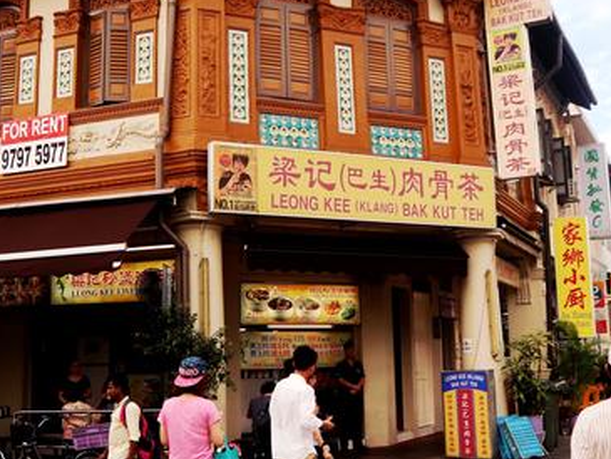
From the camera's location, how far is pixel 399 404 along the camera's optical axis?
15.4 meters

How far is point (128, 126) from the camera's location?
11.8 meters

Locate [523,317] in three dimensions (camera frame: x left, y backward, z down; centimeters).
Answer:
(-474, -1797, 191)

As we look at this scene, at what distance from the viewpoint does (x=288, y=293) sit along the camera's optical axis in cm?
1384

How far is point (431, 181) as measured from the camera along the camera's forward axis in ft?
40.2

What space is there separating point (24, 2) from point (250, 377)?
709 centimetres

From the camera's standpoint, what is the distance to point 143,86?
1181cm

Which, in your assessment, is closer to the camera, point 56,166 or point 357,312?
point 56,166

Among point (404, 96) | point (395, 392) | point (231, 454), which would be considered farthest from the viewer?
point (395, 392)

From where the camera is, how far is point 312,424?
23.2ft

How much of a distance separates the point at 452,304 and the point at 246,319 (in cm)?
573

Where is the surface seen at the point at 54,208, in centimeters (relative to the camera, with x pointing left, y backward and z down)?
(368, -1181, -31)

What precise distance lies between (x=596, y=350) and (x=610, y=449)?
525 inches

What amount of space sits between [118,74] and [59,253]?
3.30 meters

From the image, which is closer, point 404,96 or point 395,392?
point 404,96

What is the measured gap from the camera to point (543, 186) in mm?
19645

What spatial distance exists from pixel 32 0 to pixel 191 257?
5.15 meters

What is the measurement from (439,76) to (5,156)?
6.94 meters

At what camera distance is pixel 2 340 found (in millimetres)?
14316

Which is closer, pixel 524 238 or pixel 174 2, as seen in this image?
pixel 174 2

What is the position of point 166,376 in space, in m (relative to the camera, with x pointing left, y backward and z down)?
(1.77, -10.31, 1.86)

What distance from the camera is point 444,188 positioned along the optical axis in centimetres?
1234

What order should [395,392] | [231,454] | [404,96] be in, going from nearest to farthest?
[231,454], [404,96], [395,392]
